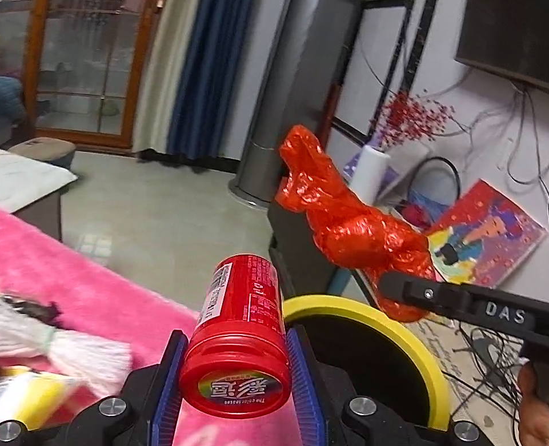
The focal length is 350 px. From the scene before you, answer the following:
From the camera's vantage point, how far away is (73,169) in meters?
1.770

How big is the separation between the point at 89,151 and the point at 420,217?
6.635ft

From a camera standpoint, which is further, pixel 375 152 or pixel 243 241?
pixel 243 241

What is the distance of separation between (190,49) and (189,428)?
1.960m

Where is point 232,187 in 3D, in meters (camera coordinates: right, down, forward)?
(-0.248, -0.212, 2.077)

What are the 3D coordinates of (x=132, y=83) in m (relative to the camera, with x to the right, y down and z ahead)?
(-0.899, -0.941, 2.048)

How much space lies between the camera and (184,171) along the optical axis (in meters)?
2.161

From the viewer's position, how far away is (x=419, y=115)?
1.026 m

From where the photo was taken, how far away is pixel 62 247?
0.345m

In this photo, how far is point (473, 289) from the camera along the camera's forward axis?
0.498ft

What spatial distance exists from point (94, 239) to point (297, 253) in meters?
0.809

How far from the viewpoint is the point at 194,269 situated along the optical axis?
1330 mm

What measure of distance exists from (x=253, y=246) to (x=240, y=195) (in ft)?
1.654

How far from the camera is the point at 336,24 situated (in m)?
1.680

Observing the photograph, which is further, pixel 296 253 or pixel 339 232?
pixel 296 253

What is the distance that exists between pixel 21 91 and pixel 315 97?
187.8cm

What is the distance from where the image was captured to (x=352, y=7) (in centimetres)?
167.9

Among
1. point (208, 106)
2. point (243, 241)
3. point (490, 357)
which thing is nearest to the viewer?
point (490, 357)

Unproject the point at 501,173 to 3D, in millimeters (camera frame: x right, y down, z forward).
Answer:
(670, -161, 875)

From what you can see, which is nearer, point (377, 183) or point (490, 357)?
point (490, 357)

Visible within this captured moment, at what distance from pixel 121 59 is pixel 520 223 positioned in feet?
7.684

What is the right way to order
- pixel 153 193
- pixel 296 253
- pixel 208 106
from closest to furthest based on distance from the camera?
pixel 296 253 < pixel 153 193 < pixel 208 106

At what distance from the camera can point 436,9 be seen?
116.3cm
